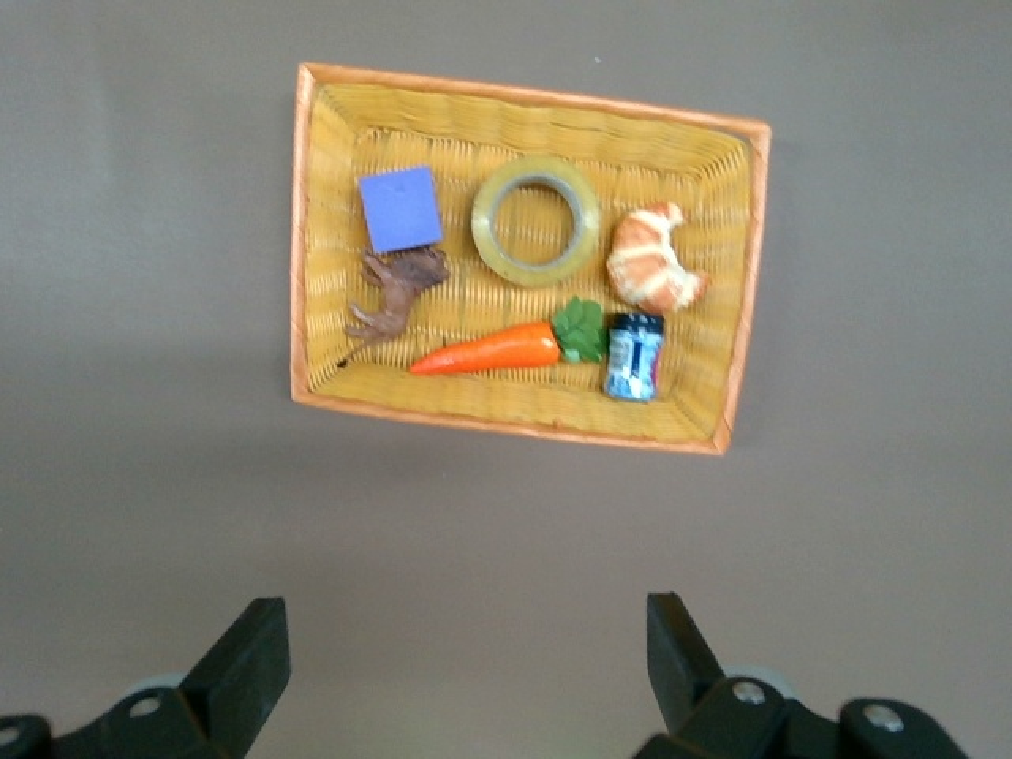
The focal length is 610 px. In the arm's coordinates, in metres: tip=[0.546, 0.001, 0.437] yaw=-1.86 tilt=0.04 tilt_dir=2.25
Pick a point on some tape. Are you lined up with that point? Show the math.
Tape: at (535, 169)
Where the gripper would land: (505, 376)
Offset right in the picture ≈ 0.030 m
Offset up in the picture ≈ 0.184 m
Picture right, in the arm's axes = (cos(yaw), sin(yaw)) = (cos(-1.86), sin(-1.86)) = (-0.285, -0.958)
Picture up, in the arm's axes = (-sin(yaw), cos(yaw)) = (0.958, -0.285)
Move = offset right * picture right + offset up * picture up = 0.030 * (-0.285, -0.958) + 0.184 * (0.958, -0.285) = (0.168, -0.081) m
Goal = tip + move = (0.546, 0.001) + (0.168, -0.081) = (0.714, -0.080) m
Length of the move = sqrt(0.168^2 + (-0.081)^2) = 0.187 m
Lined up (within 0.02 m)? 0.187 >= 0.02, so no
